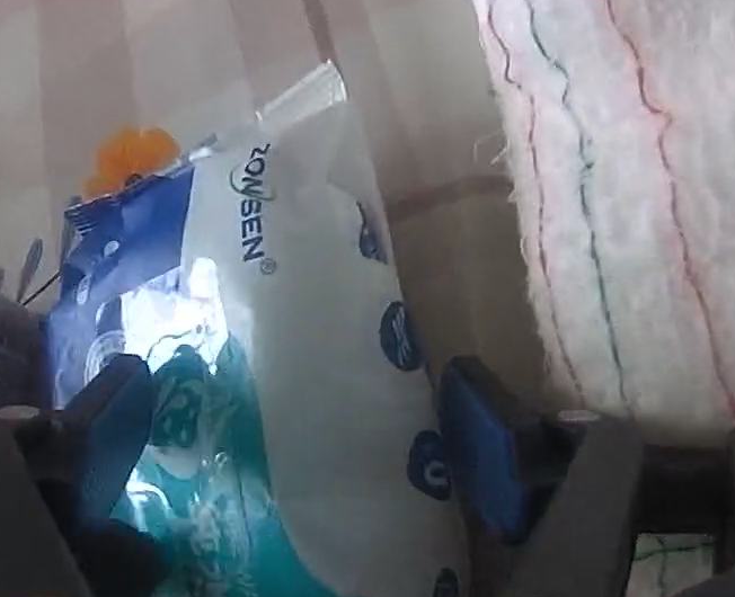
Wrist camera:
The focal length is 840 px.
Subtracting the depth of the point at <676, 67> from that of the point at <97, 275> gives 4.7 centimeters.
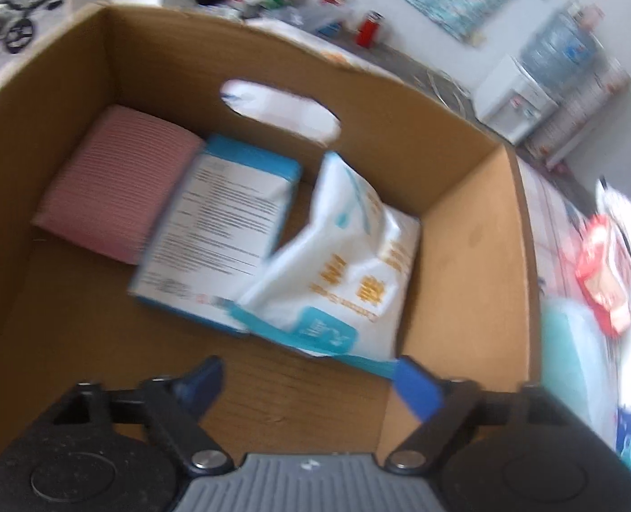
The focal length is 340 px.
Subtracting the depth of the point at <516, 302> from that of the point at <254, 419> gives 4.0 centimeters.
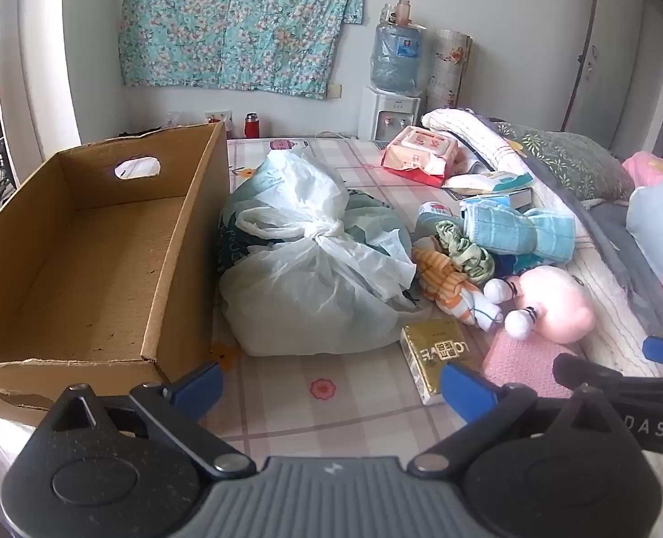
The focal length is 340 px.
Subtracting the depth of the point at <544, 407> from that of the point at <468, 186> gives 40.2 centimeters.
